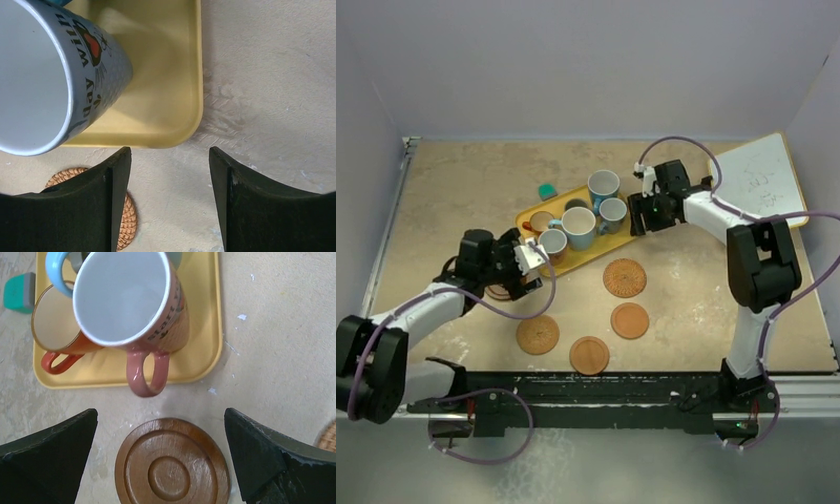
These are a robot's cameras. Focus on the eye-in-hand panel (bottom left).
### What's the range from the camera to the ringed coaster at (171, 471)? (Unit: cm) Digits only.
19

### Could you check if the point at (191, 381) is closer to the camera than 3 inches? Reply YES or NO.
NO.

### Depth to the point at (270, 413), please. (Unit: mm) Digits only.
170

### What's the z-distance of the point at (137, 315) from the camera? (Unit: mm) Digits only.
159

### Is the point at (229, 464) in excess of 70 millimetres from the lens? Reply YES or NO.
YES.

